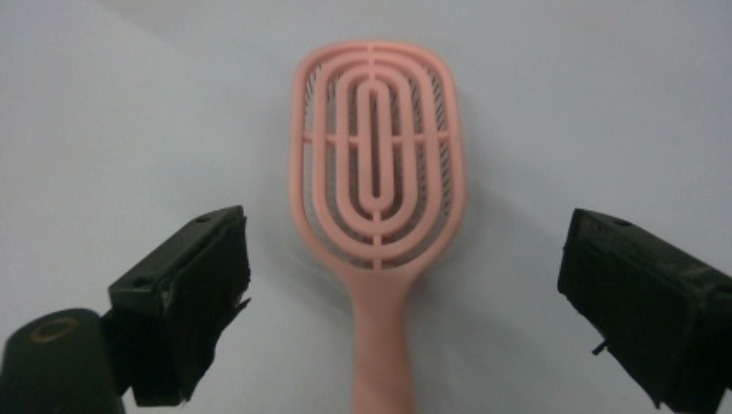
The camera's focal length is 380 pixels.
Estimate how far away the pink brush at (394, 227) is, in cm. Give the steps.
True size ≈ 6.3 cm
Endpoints: (297, 227), (456, 227)
Size in pixels = 456 - 297 = 159 px
Depth = focal length × true size / size in pixels = 380 × 6.3 / 159 = 15.1 cm
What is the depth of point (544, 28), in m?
0.218
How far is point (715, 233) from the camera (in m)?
0.185
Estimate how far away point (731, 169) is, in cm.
19.4
